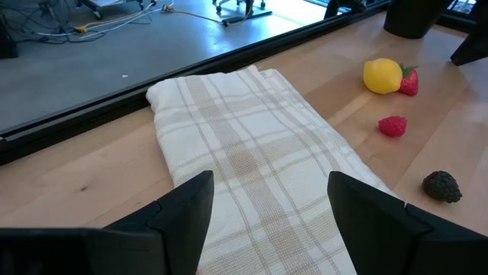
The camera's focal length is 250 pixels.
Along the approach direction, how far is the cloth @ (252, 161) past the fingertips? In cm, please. 10.3 cm
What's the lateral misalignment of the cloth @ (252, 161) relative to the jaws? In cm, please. left 0.5 cm
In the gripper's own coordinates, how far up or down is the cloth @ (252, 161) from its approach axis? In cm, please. down 3.8 cm
